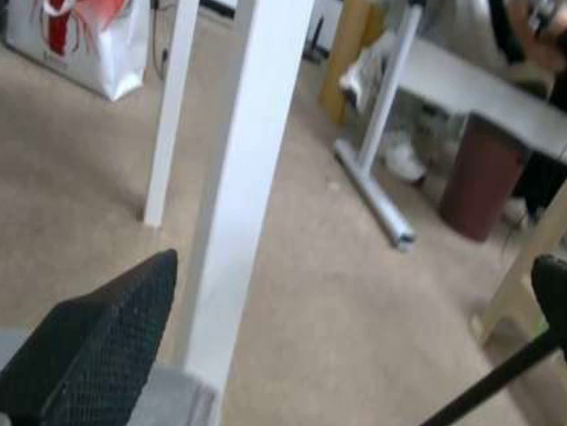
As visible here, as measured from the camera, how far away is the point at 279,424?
56.7 cm

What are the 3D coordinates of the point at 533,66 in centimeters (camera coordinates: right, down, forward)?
(96.9, -42.6, 161.7)

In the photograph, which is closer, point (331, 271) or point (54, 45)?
point (331, 271)

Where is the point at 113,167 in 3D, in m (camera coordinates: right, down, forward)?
(-0.356, -0.069, 0.938)

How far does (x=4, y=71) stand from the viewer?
108.3 cm

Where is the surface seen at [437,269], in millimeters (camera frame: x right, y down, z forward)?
(420, 116, 1140)

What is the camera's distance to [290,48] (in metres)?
0.223

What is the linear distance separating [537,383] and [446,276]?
313 millimetres

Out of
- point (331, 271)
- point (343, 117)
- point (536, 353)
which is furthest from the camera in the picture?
point (343, 117)

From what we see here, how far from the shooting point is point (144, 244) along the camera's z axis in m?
0.773

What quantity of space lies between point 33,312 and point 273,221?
515mm

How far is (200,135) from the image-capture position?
1.225 meters

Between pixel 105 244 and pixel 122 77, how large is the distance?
0.587 m

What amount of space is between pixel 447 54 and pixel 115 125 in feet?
3.249

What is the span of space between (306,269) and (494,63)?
1230 millimetres

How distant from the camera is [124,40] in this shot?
3.905 feet

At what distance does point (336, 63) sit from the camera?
188.7 centimetres

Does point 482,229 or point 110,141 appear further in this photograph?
point 482,229

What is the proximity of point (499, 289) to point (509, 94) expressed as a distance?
31.00 inches

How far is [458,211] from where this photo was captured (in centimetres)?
143.8

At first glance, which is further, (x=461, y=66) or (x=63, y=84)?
(x=461, y=66)

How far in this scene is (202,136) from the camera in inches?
48.38

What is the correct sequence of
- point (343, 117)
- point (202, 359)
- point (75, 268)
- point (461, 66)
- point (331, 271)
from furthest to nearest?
point (343, 117)
point (461, 66)
point (331, 271)
point (75, 268)
point (202, 359)
